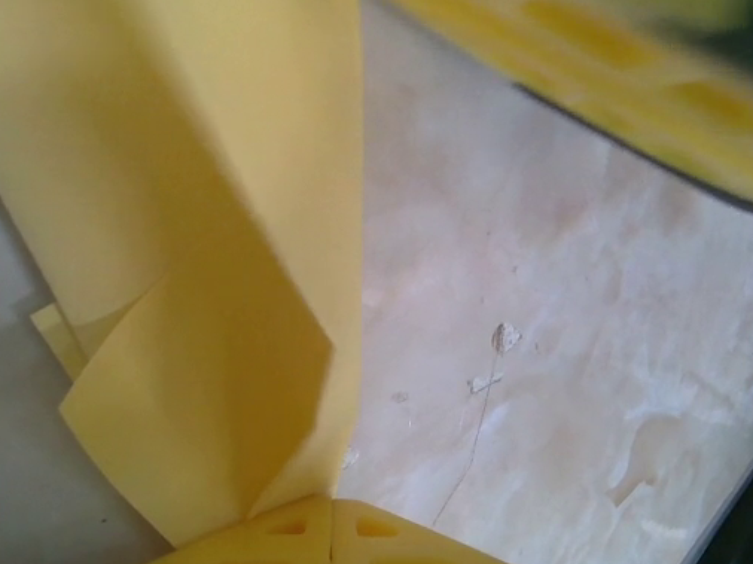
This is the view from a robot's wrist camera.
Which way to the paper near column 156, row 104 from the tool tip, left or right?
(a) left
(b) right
(a)
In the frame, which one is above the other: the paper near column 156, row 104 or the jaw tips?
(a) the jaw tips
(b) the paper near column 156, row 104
(b)
